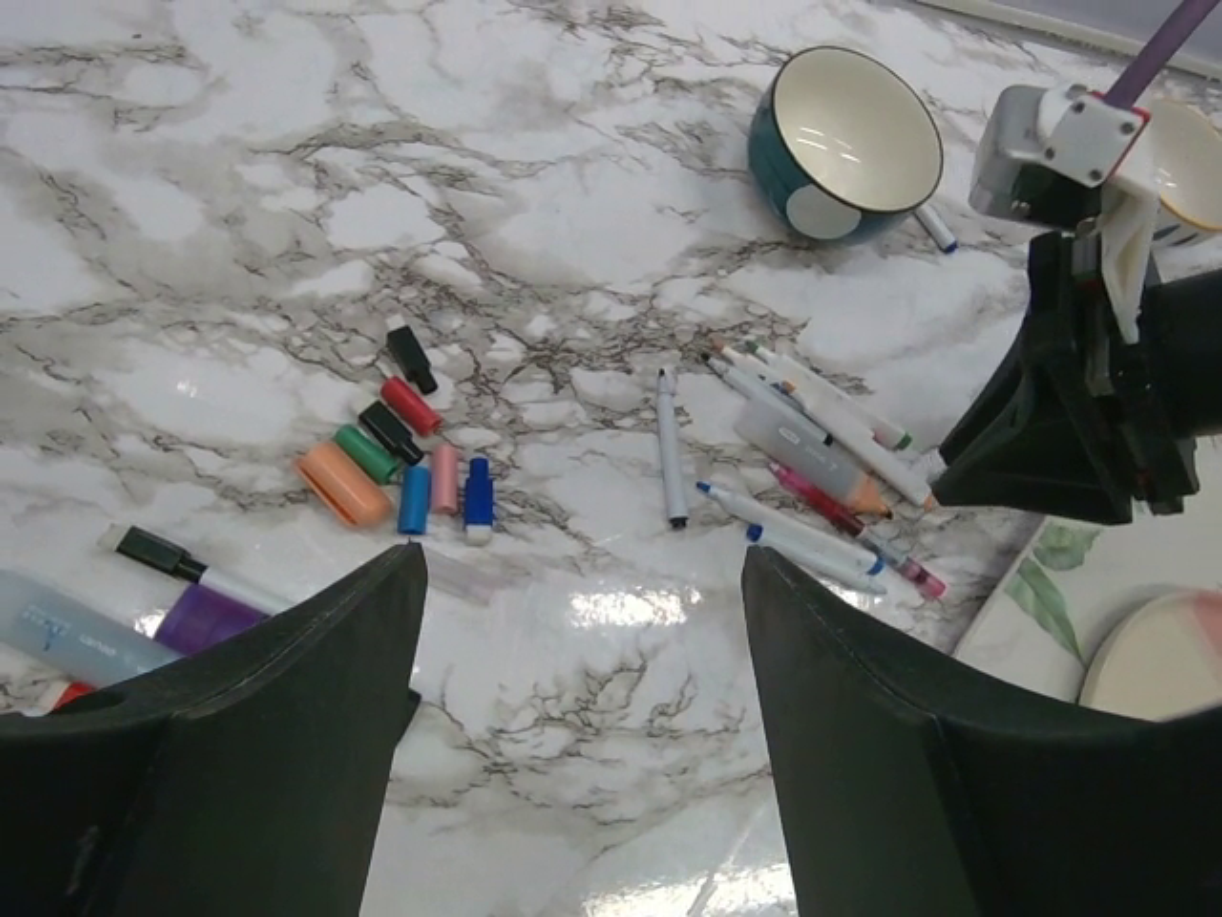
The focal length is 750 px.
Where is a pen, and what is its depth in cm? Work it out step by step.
Location: (930, 587)
Edges: (772, 462), (942, 595)
Size in pixels = √((942 - 772)² + (595 - 462)²) = 216 px
True size ≈ 12.0 cm
Distance from the camera = focal length · true size / size in pixels = 750 · 12.0 / 216 = 41.7 cm
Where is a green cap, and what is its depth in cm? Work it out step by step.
Location: (358, 447)
Edges: (342, 427), (391, 476)
Size in pixels = √((391 - 342)² + (476 - 427)²) = 69 px
True size ≈ 3.1 cm
Distance from the camera = focal length · true size / size in pixels = 750 · 3.1 / 69 = 33.7 cm
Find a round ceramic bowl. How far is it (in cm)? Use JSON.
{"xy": [842, 144], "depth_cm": 48.1}
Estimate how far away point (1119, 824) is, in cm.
4.4
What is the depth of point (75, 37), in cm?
36.9
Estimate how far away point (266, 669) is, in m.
0.085
